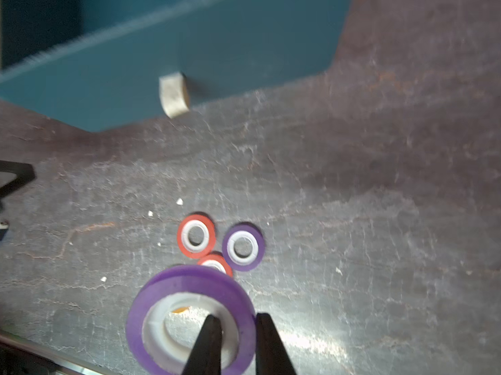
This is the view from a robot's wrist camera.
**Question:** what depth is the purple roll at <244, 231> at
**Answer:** approx. 29.0 centimeters

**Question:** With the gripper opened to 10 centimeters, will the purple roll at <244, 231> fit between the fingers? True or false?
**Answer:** true

